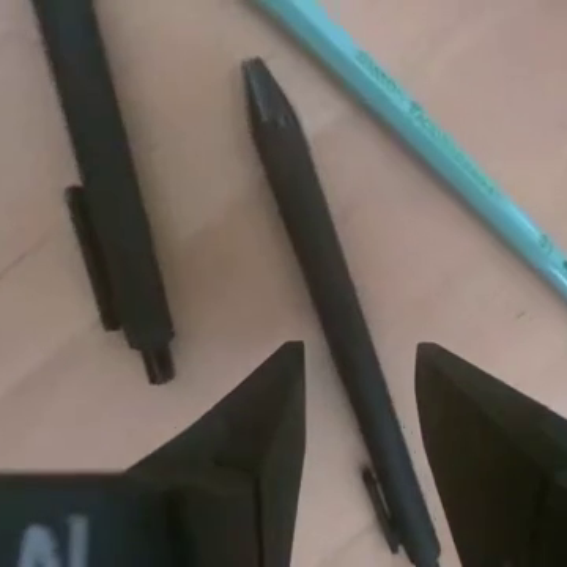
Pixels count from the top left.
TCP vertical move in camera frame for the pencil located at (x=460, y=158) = Up
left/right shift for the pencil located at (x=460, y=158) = 2.5 cm right
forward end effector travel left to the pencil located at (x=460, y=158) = 1.9 cm
